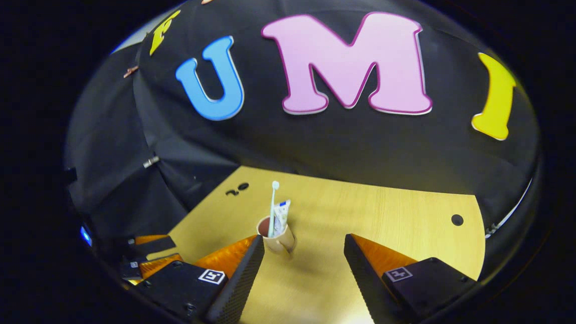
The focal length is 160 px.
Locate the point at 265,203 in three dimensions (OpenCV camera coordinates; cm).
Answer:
(-8.4, 17.3, 57.8)

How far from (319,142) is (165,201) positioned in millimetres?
1010

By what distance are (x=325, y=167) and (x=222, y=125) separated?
1.364 feet

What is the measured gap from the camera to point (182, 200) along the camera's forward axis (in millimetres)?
863

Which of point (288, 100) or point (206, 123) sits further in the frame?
point (206, 123)

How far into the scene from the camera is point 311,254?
35.6 cm

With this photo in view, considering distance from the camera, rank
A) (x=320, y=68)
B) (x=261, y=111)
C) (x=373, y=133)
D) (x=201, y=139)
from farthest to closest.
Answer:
(x=201, y=139), (x=261, y=111), (x=373, y=133), (x=320, y=68)

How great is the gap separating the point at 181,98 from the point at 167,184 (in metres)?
0.60

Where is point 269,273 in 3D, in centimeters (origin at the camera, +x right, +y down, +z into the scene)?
(-5.5, 32.4, 31.8)

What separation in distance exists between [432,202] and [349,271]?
390 mm

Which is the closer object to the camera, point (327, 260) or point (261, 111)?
point (327, 260)

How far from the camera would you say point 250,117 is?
0.48 metres

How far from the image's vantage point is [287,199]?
0.57 metres

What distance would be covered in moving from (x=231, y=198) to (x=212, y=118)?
14.75 inches

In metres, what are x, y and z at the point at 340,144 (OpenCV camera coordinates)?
(0.148, -0.057, 0.435)

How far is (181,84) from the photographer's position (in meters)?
0.45

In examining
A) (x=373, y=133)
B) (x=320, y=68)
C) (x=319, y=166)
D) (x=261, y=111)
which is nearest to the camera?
(x=320, y=68)

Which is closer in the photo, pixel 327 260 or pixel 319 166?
pixel 327 260

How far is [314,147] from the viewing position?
48.8 cm

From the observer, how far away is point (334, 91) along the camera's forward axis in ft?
1.05

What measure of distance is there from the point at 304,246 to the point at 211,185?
29.71 inches

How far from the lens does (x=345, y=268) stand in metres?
0.29

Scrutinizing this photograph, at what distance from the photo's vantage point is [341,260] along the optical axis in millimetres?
315
